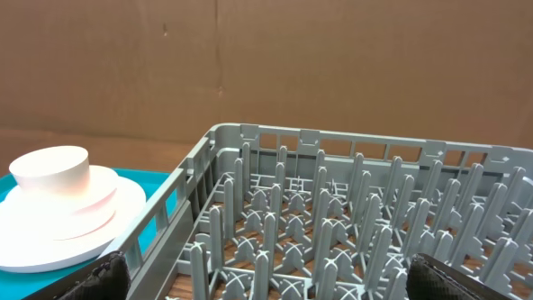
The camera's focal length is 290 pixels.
<question>For someone behind the camera facing the same way, is the teal tray at pixel <8, 286> on their right-hand side?</question>
<answer>No</answer>
<question>To get the teal tray at pixel <8, 286> out of the picture by the shortest sideways route, do I slide it left or right?</question>
<answer>Left</answer>
